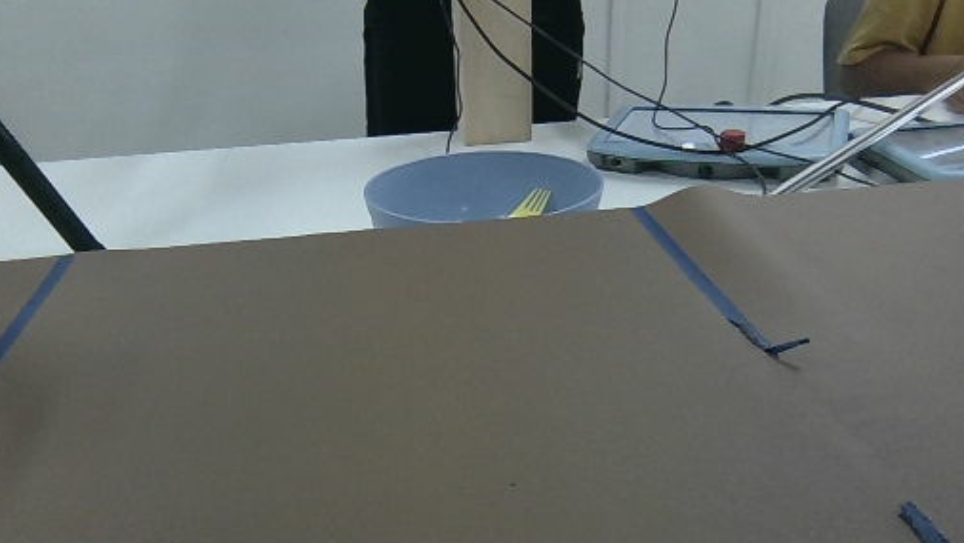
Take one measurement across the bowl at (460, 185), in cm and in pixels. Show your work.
Physical size ≈ 19.8 cm
Edge pixels: (364, 194), (600, 175)
Apparent size = √((600 − 364)² + (194 − 175)²) = 237 px
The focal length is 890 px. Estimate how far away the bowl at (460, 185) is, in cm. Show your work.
Distance from the camera = focal length × physical size / apparent size = 890 × 19.8 / 237 = 74.4 cm
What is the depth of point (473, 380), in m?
0.435
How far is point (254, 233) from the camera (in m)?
0.931
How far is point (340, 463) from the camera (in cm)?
37.7
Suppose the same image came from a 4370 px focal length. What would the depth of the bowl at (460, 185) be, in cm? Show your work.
Distance from the camera = focal length × physical size / apparent size = 4370 × 19.8 / 237 = 365.1 cm
